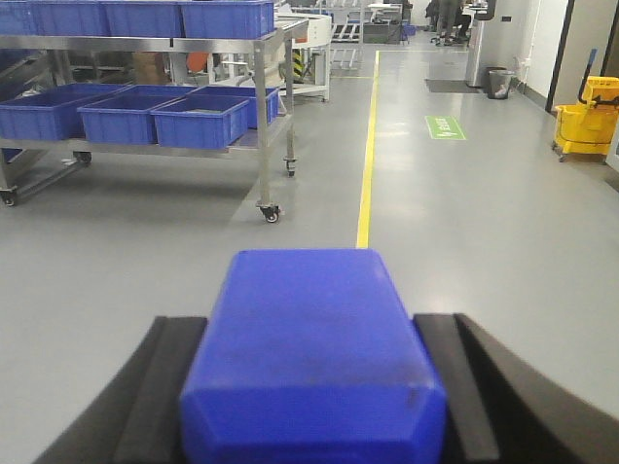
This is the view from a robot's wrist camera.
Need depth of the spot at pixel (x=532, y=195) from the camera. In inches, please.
108.3
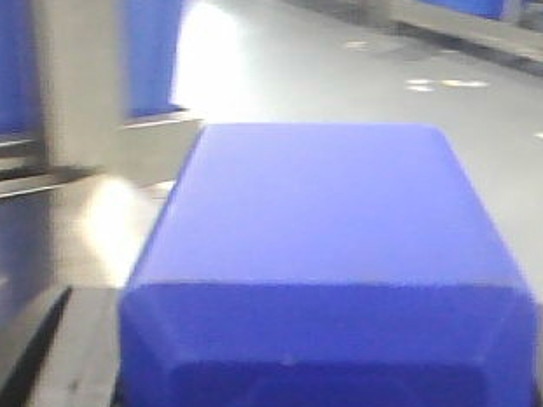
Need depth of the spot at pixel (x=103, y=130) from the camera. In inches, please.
28.9
